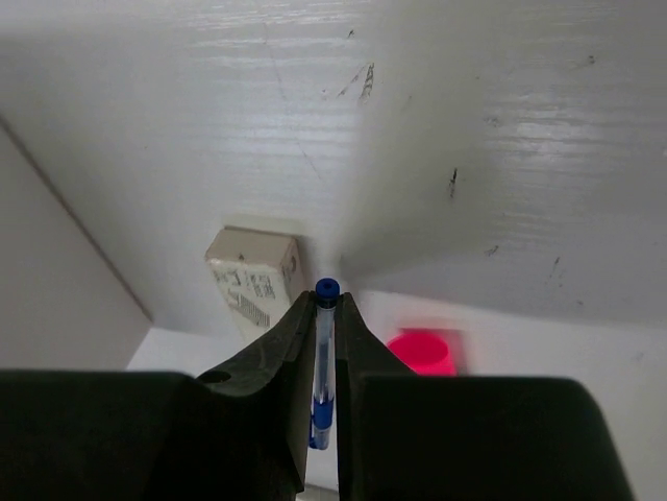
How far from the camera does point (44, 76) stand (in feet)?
0.404

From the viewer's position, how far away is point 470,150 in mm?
106

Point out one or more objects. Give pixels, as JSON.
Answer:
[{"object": "blue pen", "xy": [323, 364]}]

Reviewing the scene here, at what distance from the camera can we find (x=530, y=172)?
0.106m

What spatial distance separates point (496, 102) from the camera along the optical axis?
0.313 feet

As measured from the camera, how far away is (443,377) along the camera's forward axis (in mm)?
34

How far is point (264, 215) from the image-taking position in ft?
0.470

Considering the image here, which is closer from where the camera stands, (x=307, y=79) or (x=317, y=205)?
(x=307, y=79)

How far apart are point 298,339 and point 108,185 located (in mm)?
105

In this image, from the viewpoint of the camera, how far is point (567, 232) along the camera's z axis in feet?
0.382

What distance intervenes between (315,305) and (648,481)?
0.727ft

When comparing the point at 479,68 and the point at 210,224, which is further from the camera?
the point at 210,224

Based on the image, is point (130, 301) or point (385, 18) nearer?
point (385, 18)

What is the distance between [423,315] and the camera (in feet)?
0.531

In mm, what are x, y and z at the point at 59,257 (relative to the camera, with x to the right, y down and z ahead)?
(-116, 4, 166)

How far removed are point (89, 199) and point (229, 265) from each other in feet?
0.227

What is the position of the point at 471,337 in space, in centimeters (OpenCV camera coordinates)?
(5.2, 3.6, 16.4)

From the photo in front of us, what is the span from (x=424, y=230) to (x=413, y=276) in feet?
0.075
